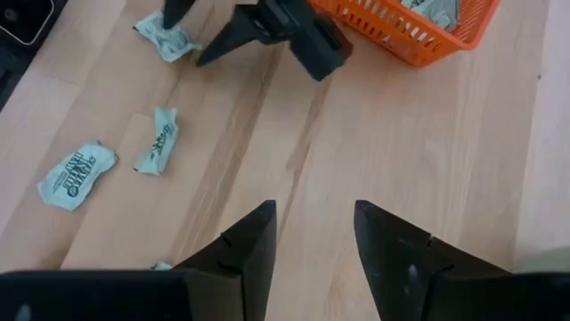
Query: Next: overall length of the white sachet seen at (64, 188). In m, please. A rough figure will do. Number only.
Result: 0.06
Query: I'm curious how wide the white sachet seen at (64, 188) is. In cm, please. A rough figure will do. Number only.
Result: 3
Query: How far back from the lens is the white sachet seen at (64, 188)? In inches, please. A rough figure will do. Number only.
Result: 8
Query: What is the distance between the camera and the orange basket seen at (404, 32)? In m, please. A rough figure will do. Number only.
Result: 0.22
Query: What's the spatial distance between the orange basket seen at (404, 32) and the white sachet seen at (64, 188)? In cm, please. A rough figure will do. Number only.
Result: 28
